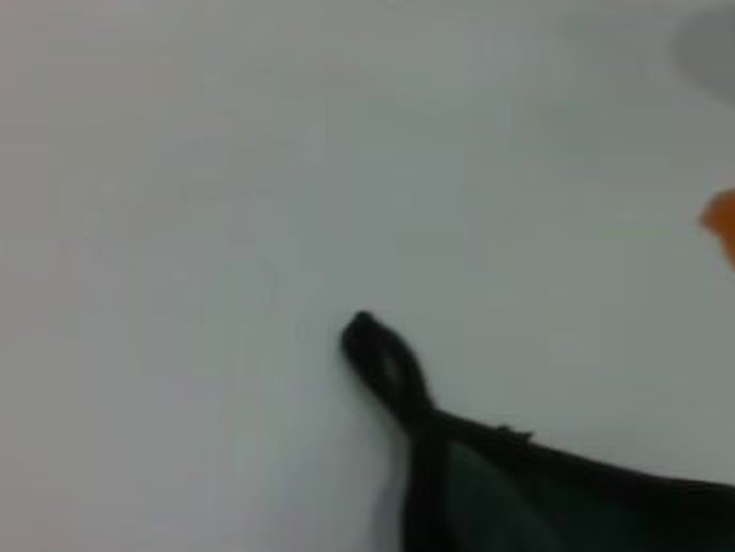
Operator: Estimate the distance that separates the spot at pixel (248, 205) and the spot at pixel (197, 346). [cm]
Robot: ~6.2 cm
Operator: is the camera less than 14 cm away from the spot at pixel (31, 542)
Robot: no
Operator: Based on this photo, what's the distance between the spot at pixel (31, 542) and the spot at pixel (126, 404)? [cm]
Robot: ~4.8 cm
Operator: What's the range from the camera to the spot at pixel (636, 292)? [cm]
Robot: ~39.1 cm
